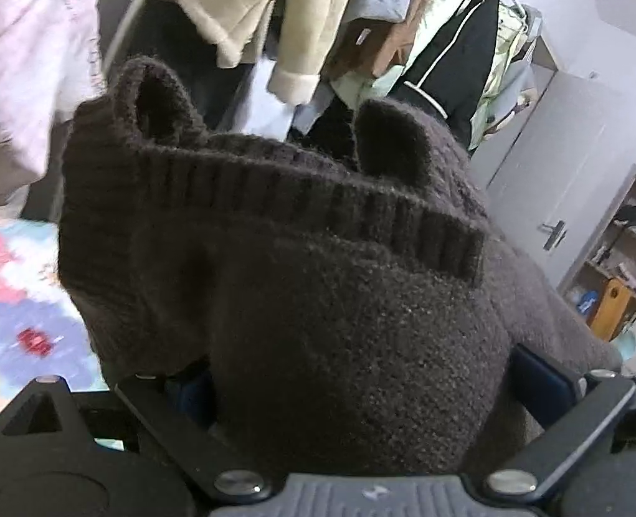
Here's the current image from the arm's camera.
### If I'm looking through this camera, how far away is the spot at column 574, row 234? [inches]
98.0

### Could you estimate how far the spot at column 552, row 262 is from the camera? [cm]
256.9

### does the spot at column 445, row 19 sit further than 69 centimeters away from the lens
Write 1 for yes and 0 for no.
1

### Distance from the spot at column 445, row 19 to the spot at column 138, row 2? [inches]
31.0

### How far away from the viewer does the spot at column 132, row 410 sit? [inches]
3.3

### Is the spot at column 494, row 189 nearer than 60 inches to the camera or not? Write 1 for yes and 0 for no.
0

